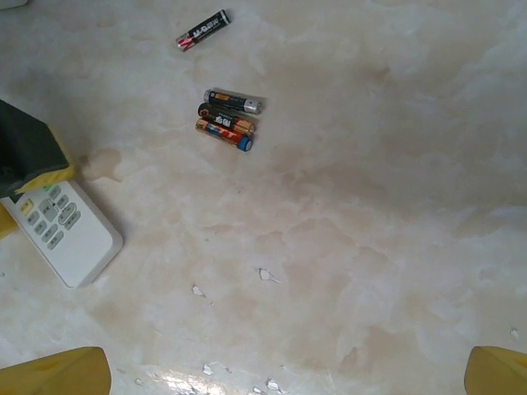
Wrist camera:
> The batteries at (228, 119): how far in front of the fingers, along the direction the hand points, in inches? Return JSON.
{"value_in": 8}
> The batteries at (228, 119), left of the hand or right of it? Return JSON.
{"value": "left"}
